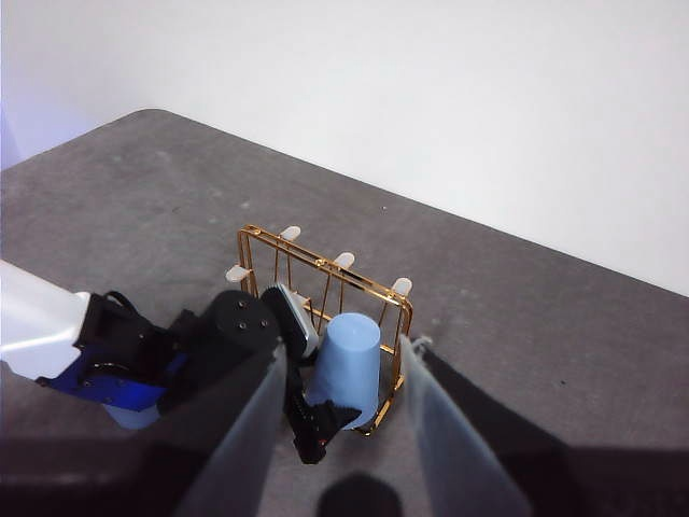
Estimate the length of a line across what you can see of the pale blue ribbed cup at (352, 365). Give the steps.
Physical size ≈ 9.8 cm
Edges: (340, 405), (368, 317)
Apparent size = √((368 - 340)² + (405 - 317)²) = 92 px
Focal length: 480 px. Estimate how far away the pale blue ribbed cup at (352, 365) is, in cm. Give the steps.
Depth = focal length × physical size / apparent size = 480 × 9.8 / 92 = 51.1 cm
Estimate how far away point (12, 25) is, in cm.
113.7
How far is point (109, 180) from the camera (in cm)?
89.3
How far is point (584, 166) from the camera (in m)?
0.768
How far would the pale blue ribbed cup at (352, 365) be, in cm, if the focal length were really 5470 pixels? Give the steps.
Depth = focal length × physical size / apparent size = 5470 × 9.8 / 92 = 582.7 cm
